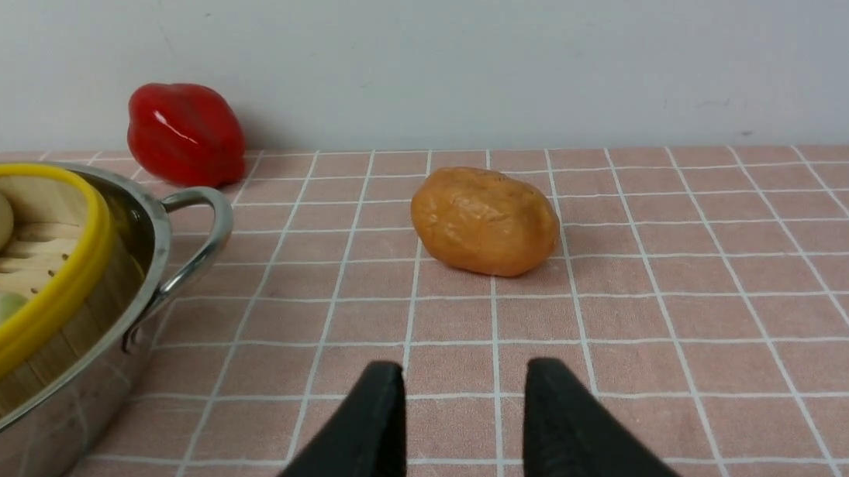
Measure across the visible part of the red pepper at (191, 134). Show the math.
True size ≈ 8.5 cm
Opposite edges: (128, 133), (243, 136)
Size in pixels = √((243 - 128)² + (136 - 133)²) = 115 px
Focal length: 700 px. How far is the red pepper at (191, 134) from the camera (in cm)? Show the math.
Distance from the camera = focal length · true size / size in pixels = 700 · 8.5 / 115 = 51.7 cm
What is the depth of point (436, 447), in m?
0.319
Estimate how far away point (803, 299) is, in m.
0.395
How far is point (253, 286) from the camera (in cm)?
43.4
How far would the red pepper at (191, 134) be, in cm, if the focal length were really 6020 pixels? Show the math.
Distance from the camera = focal length · true size / size in pixels = 6020 · 8.5 / 115 = 445.0 cm
